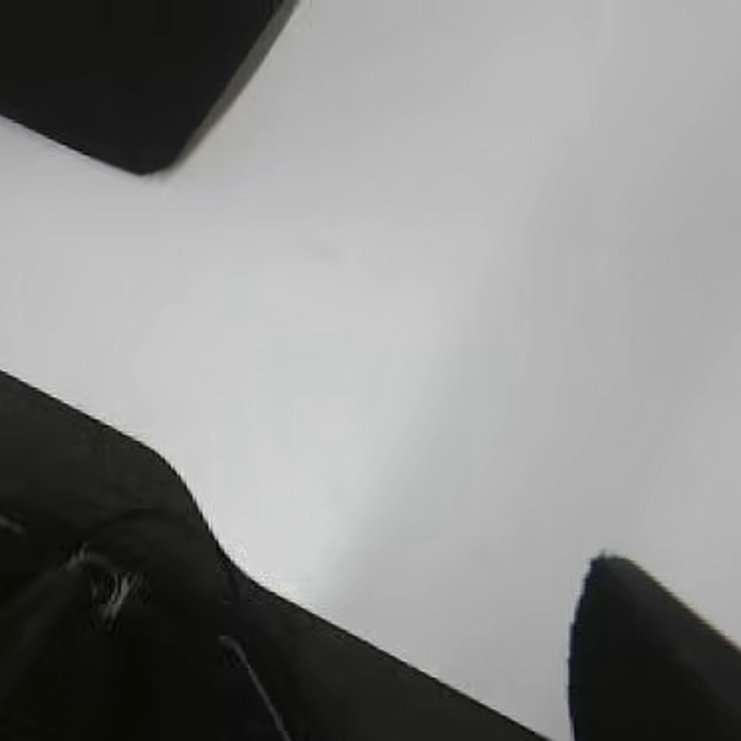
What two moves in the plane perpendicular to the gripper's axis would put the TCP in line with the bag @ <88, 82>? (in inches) Left: 3.0 in; up: 1.9 in
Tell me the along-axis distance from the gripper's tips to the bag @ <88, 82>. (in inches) 9.6 in
